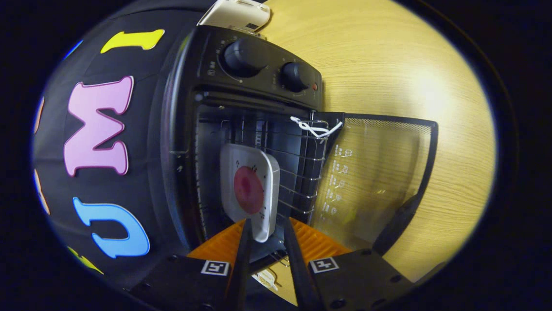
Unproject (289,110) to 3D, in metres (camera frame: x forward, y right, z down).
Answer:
(0.159, 0.015, -0.054)

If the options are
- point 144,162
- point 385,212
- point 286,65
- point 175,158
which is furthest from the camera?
point 144,162

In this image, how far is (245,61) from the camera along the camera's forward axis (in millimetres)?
92

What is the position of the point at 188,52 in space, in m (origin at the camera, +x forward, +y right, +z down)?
(0.071, -0.055, -0.078)

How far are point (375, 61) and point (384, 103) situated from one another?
0.07m

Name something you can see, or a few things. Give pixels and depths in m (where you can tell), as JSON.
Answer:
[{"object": "wooden table", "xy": [389, 48]}, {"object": "white cord", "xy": [316, 130]}, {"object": "white square plate", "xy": [242, 157]}, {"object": "black toaster oven", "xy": [180, 121], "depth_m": 0.084}, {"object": "wire rack", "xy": [303, 170]}]

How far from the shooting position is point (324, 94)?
21.4 centimetres

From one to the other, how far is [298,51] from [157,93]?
464 millimetres

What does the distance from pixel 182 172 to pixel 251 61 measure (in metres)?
0.10

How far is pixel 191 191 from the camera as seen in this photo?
0.10 metres

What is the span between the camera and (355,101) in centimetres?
18.4

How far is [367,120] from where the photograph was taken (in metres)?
0.18

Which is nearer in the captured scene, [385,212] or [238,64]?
[238,64]

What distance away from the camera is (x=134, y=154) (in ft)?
1.19

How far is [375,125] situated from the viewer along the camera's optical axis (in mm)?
170

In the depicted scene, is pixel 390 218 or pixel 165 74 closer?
pixel 390 218

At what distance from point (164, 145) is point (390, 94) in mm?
238

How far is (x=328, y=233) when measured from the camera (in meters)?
0.23
